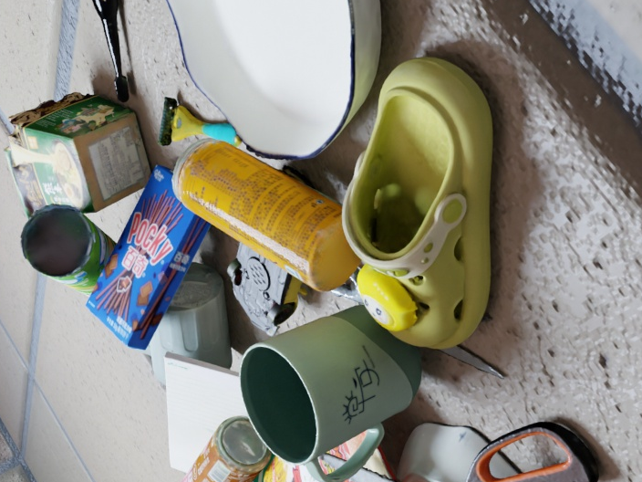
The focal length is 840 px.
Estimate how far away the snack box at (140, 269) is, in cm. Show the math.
Endpoints: (171, 171), (97, 318)
True size ≈ 15.4 cm
Size in pixels = √((171 − 97)² + (318 − 171)²) = 165 px
Distance from the camera = focal length × true size / size in pixels = 840 × 15.4 / 165 = 78.4 cm
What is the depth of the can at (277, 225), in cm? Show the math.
Endpoints: (181, 154), (358, 266)
True size ≈ 14.6 cm
Size in pixels = √((358 − 181)² + (266 − 154)²) = 209 px
Distance from the camera = focal length × true size / size in pixels = 840 × 14.6 / 209 = 58.7 cm
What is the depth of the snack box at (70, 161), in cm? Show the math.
Endpoints: (6, 154), (147, 154)
True size ≈ 14.3 cm
Size in pixels = 147 − 6 = 141 px
Distance from the camera = focal length × true size / size in pixels = 840 × 14.3 / 141 = 85.2 cm
